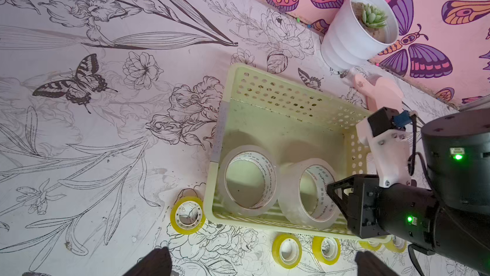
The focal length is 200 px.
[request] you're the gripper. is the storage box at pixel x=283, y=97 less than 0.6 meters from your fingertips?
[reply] Yep
